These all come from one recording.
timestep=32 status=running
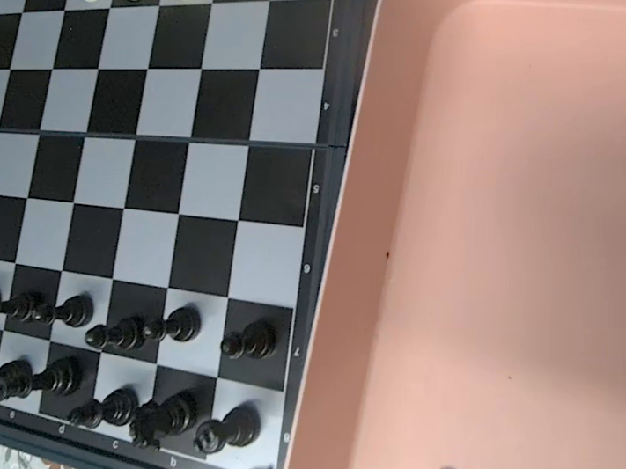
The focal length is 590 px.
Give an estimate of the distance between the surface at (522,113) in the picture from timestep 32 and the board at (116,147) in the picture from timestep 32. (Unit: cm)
16.6 centimetres
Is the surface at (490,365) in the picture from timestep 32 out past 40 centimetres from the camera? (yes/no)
No
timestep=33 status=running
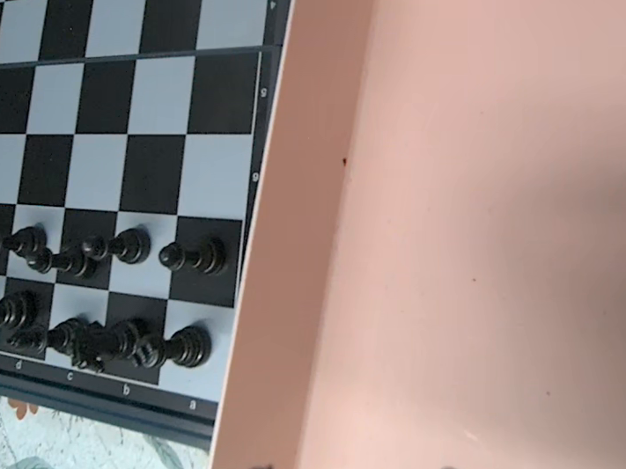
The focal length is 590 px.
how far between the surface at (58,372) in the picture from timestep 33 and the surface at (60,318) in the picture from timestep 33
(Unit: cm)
1.8 centimetres
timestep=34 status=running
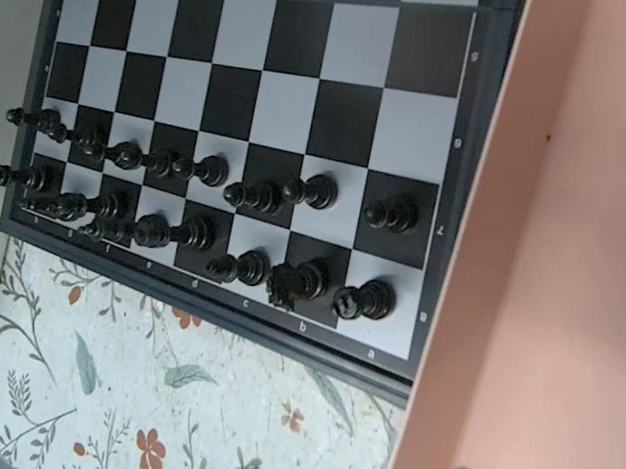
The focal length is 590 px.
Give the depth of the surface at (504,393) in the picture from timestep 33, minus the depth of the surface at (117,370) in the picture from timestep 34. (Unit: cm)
-12.7 centimetres
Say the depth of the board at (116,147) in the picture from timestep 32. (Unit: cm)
25.7 centimetres
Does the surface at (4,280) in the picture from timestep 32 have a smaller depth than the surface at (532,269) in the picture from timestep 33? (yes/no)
No
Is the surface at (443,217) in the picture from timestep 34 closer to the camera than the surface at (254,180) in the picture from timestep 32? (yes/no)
Yes
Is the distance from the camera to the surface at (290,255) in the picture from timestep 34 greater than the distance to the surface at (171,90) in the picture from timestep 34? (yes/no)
No
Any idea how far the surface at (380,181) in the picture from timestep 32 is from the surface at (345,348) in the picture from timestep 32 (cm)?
5.5 centimetres
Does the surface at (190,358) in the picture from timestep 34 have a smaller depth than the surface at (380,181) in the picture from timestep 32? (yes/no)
No
